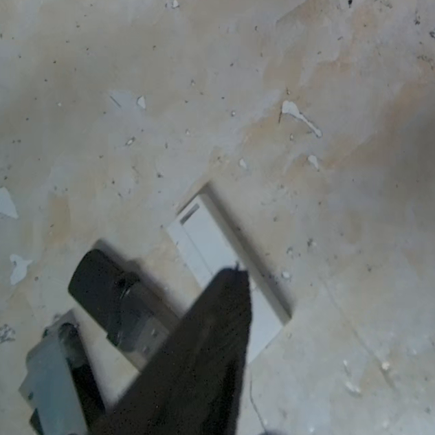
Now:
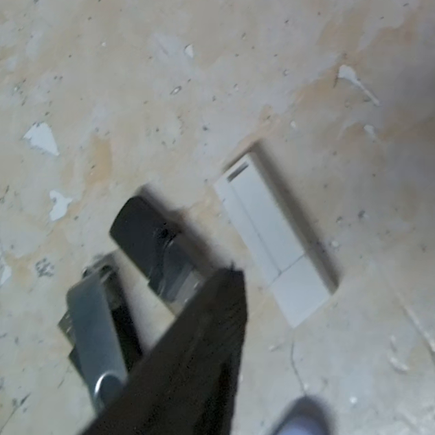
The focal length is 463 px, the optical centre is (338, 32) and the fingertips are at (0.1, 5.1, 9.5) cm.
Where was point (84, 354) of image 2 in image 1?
[45, 418]
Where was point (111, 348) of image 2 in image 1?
[72, 408]
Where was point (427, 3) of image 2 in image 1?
[359, 34]
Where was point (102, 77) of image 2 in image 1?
[58, 136]
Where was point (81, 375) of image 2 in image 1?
out of view
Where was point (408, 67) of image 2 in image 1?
[345, 97]
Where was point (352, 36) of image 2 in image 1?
[293, 72]
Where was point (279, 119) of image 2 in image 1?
[228, 159]
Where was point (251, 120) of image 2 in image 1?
[202, 163]
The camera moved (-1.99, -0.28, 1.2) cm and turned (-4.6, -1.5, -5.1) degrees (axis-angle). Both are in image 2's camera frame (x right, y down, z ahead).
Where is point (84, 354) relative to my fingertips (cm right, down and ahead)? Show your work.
In image 1: (45, 418)
Lens distortion: small
With the camera's turn undone = (45, 418) rotated by (4.6, 1.5, 5.1) degrees = (49, 329)
Parallax in x = 49 - 84 = -35 px
Pixels from centre = 49 - 338 = -289 px
Depth = (focal length * move right - pixels from centre * move ahead) / parallax = (463 * (-1.99) - (-289) * 1.2) / (-35) = (-921.37 - (-346.8)) / (-35) = -574.57 / (-35) = 16.4 cm
Right of the camera ~ -9.1 cm
Down from the camera ~ 10.7 cm
Offset = (right, down, depth) - fingertips = (-9.1, 10.7, 16.4) - (0.1, 5.1, 9.5) = (-9.2, 5.6, 6.9) cm
Would the fingertips close on that exact spot? no
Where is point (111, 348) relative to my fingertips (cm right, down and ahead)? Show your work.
In image 1: (72, 408)
Lens distortion: small
With the camera's turn undone = (72, 408) rotated by (4.6, 1.5, 5.1) degrees = (74, 323)
Parallax in x = 74 - 111 = -37 px
Pixels from centre = 74 - 338 = -264 px
Depth = (focal length * move right - pixels from centre * move ahead) / parallax = (463 * (-1.99) - (-264) * 1.2) / (-37) = (-921.37 - (-316.8)) / (-37) = -604.57 / (-37) = 16.3 cm
Right of the camera ~ -8.1 cm
Down from the camera ~ 10.4 cm
Offset = (right, down, depth) - fingertips = (-8.1, 10.4, 16.3) - (0.1, 5.1, 9.5) = (-8.2, 5.3, 6.8) cm
Would the fingertips close on that exact spot? no
